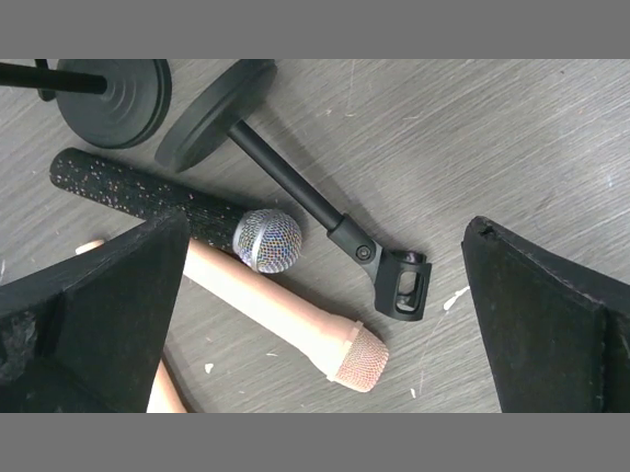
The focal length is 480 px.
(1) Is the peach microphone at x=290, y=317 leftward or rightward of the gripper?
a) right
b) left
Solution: b)
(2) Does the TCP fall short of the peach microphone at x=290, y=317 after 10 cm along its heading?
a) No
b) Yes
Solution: a)
